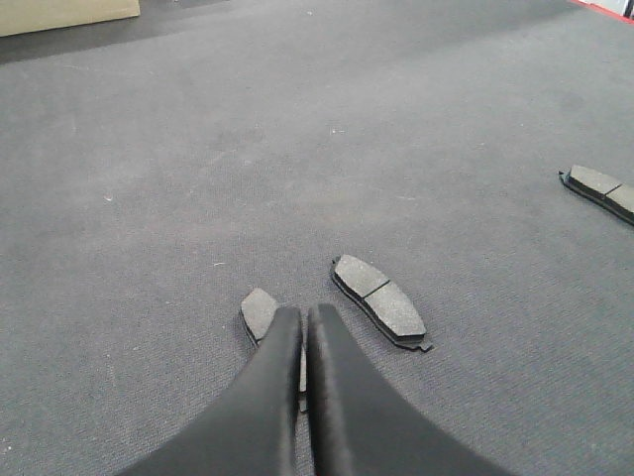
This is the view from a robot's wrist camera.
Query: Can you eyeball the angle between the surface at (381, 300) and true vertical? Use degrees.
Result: 89 deg
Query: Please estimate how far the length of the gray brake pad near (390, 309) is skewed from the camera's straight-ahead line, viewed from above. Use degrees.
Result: 35 deg
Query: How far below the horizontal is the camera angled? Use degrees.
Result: 45 deg
